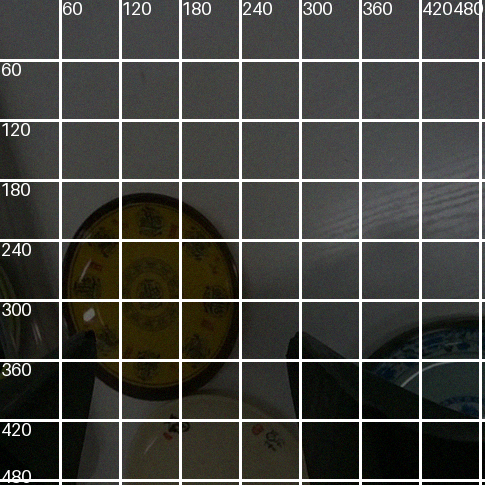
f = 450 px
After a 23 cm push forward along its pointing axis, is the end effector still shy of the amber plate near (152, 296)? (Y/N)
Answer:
N
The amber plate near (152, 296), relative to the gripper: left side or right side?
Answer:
left
